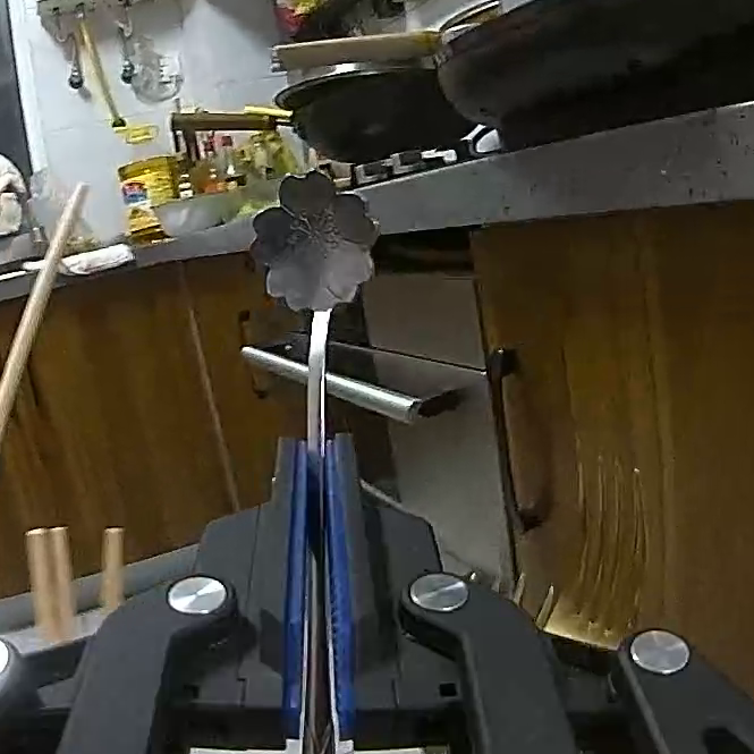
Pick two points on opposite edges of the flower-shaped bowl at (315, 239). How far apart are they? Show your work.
Actual size: about 2.7 cm
Edges: (273, 299), (353, 194)
Size in the image = sqrt((353 - 273)^2 + (299 - 194)^2) = 132 px
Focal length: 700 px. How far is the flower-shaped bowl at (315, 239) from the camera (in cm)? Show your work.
Distance = focal length * actual size / size in the image = 700 * 2.7 / 132 = 14.3 cm
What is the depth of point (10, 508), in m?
1.37
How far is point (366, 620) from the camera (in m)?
0.08
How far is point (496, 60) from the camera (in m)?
0.36
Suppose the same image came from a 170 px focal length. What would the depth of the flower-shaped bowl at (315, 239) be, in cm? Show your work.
Distance = focal length * actual size / size in the image = 170 * 2.7 / 132 = 3.5 cm
